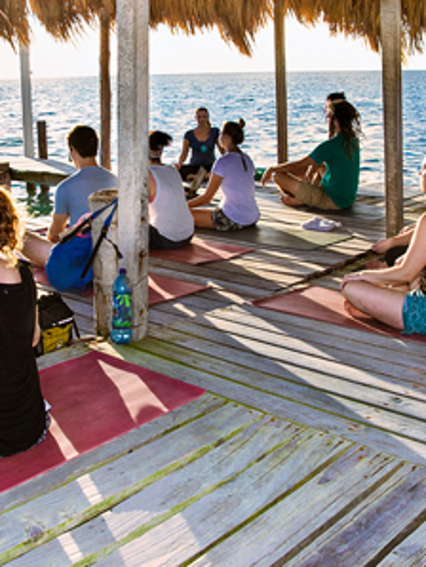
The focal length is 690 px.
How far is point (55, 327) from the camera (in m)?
3.604
